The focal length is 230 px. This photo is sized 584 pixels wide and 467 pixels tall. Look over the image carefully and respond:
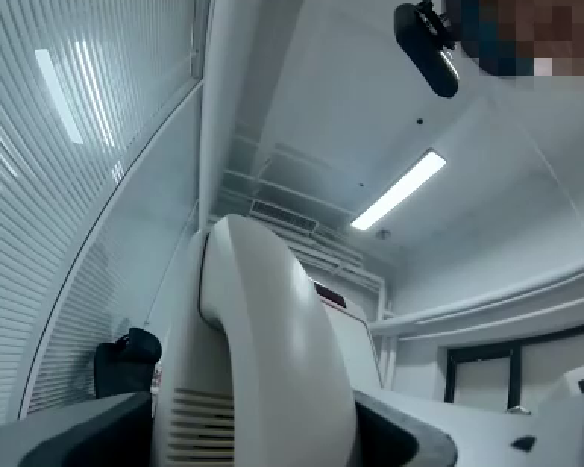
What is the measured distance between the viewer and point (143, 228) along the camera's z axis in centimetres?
96.7

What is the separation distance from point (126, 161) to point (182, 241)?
1293 mm

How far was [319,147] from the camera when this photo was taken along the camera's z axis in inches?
99.56

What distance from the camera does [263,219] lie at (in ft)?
9.53

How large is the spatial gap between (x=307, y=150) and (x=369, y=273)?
6.288 feet

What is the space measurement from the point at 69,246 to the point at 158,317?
4.788ft

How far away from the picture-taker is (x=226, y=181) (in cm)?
303.8

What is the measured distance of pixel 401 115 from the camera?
2.08m

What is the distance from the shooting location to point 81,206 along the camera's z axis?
47.6 centimetres

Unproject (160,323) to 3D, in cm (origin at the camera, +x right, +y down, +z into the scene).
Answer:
(-116.9, 80.2, 170.5)

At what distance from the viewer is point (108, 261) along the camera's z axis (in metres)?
0.69

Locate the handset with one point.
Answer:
(258,458)

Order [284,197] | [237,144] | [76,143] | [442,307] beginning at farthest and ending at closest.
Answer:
1. [284,197]
2. [237,144]
3. [442,307]
4. [76,143]

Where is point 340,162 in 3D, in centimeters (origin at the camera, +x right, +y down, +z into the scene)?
(56.0, -80.1, 264.8)

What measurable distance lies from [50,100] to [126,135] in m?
0.35

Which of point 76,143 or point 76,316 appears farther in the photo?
point 76,316

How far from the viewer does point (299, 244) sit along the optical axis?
309.8cm
